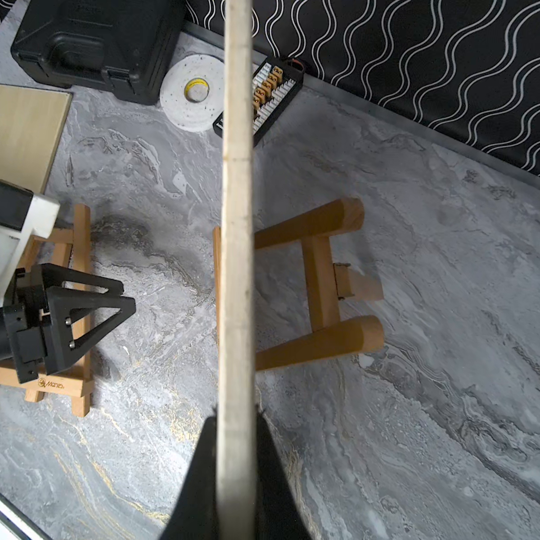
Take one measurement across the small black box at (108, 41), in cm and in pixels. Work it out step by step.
True size ≈ 23.2 cm
Edge pixels: (20, 25), (172, 53)
Size in pixels = √((172 - 20)² + (53 - 25)²) = 155 px
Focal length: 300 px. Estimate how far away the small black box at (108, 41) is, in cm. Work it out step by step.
Distance from the camera = focal length · true size / size in pixels = 300 · 23.2 / 155 = 44.9 cm
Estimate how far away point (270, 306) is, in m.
0.424
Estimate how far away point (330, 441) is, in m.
0.388
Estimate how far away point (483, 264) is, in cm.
41.1
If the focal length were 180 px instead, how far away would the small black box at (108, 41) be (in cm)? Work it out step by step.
Distance from the camera = focal length · true size / size in pixels = 180 · 23.2 / 155 = 26.9 cm
